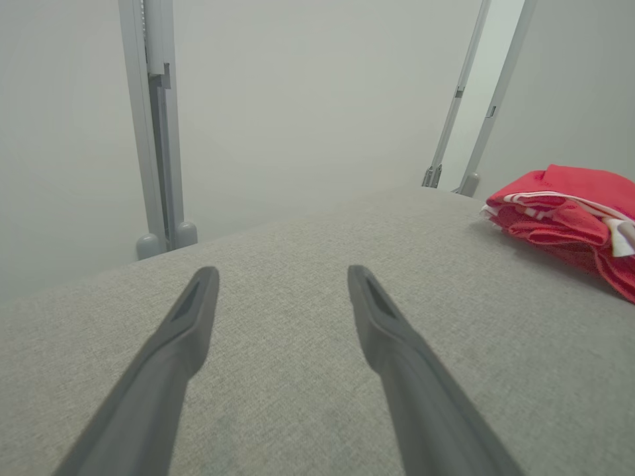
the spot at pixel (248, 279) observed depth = 0.24 m
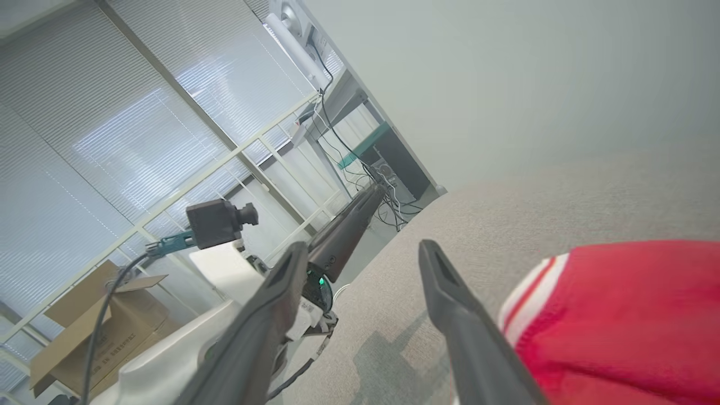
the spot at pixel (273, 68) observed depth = 2.50 m
